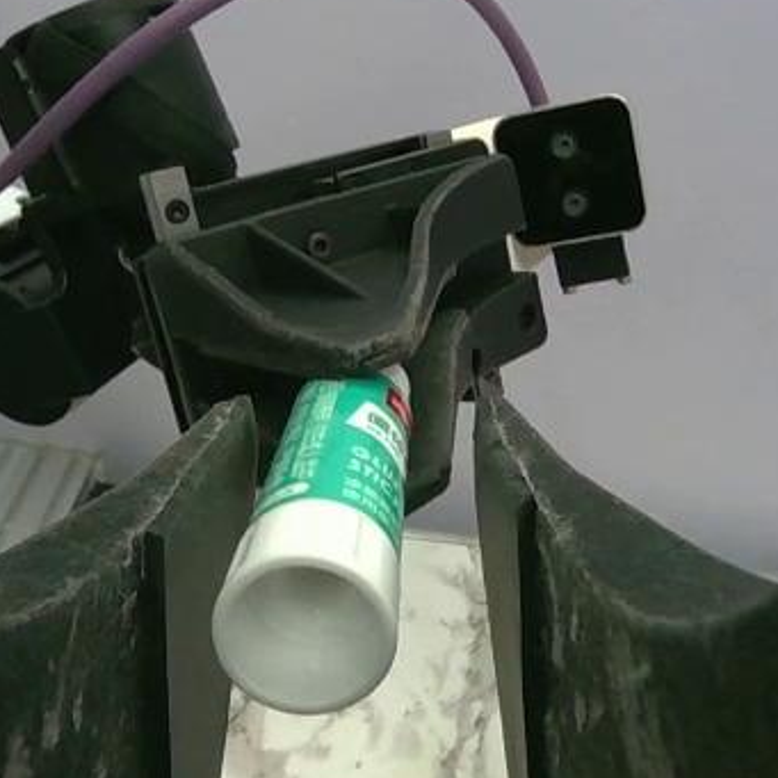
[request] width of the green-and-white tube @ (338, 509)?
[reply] 1.7 cm
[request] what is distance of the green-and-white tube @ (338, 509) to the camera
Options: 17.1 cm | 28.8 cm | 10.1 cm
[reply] 10.1 cm
